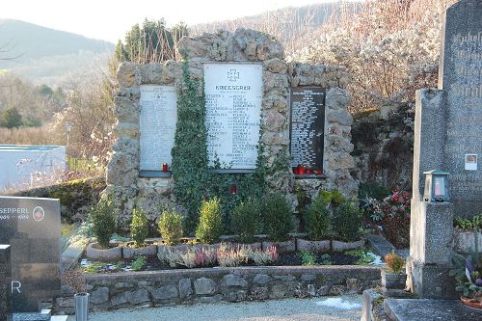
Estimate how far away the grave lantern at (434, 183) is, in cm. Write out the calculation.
Edge pixels: (436, 169), (436, 201)
Real span ≈ 32.3 cm
Span in pixels = 201 - 169 = 32 px
Focal length ≈ 570 px
Distance = focal length · real span / span in pixels = 570 · 32.3 / 32 = 575.3 cm
